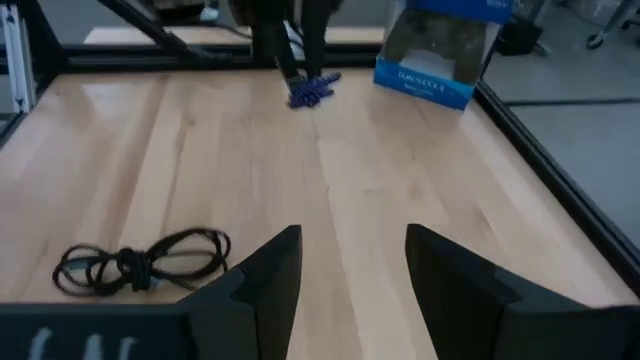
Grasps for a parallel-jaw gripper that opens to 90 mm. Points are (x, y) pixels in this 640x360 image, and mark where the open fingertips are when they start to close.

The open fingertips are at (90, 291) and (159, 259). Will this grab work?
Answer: No

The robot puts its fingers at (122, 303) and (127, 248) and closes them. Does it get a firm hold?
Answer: Yes

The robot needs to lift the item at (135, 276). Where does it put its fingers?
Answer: [[150, 241], [152, 309]]

